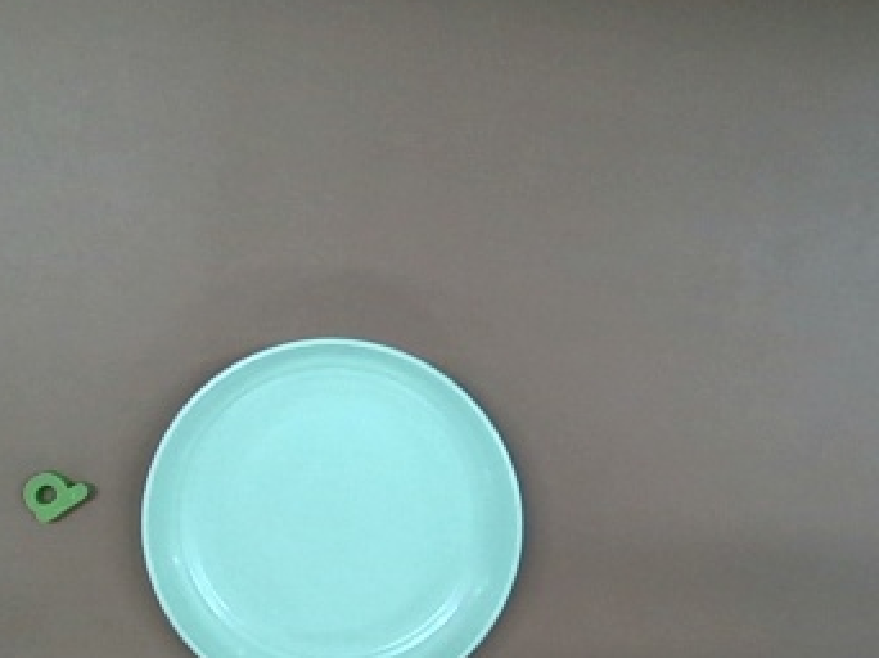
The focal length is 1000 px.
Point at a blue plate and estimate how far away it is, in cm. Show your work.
Pixel: (330, 523)
Edge pixels: (145, 524), (520, 524)
Size in pixels = 520 - 145 = 375 px
Physical size ≈ 19.8 cm
Distance from the camera = focal length × physical size / size in pixels = 1000 × 19.8 / 375 = 52.8 cm
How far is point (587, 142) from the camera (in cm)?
52.0
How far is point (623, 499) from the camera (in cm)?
54.7
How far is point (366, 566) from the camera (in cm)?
54.8
